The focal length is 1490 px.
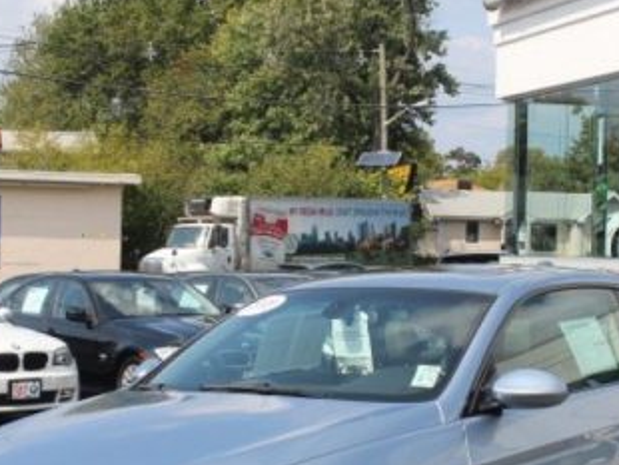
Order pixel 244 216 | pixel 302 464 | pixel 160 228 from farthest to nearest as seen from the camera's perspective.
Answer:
pixel 160 228
pixel 244 216
pixel 302 464

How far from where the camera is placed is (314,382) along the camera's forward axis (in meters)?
5.84

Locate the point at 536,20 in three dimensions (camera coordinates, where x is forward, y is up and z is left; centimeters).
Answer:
(2714, 381, -409)

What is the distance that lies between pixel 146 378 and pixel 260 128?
2113 inches

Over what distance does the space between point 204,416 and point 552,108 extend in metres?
22.3

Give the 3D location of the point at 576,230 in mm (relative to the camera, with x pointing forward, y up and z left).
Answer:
(25816, 34, -4610)

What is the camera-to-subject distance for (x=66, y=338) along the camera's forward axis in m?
16.2

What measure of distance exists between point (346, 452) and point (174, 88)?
2515 inches

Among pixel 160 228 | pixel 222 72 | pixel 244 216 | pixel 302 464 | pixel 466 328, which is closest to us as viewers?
pixel 302 464

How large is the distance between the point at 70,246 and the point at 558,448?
38.9 metres

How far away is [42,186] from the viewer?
43135 mm

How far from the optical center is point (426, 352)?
19.1ft

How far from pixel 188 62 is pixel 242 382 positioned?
64.9 m

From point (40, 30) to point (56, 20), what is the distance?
192 centimetres

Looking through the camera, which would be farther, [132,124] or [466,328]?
[132,124]

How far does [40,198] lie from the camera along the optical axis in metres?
43.2

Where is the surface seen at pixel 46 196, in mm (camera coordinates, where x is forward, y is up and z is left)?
(43338, 1033, 7592)

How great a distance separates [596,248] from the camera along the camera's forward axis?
2523 centimetres

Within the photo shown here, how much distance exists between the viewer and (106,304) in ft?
53.7

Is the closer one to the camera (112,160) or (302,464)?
(302,464)

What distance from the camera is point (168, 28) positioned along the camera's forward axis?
73452 mm

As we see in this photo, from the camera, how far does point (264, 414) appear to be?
5.43m
